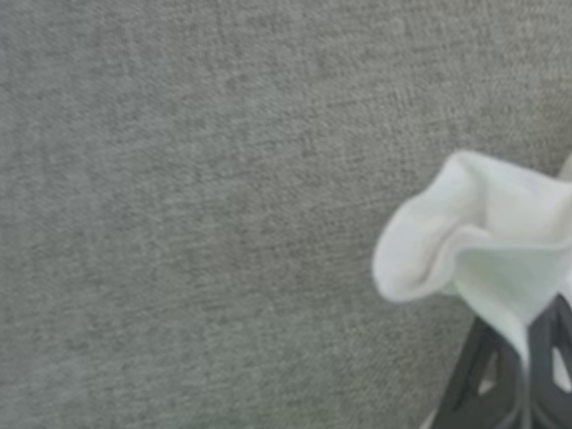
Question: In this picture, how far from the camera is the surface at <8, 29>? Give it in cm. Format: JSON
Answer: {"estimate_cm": 14.6}

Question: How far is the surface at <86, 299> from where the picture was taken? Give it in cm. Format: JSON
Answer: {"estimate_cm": 13.2}

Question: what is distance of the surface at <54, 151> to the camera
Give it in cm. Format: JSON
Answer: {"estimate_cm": 13.9}

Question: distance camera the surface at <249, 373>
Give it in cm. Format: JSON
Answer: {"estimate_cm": 12.3}

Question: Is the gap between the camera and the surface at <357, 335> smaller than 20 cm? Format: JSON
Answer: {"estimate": true}

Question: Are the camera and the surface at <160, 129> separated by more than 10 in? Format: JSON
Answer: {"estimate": false}

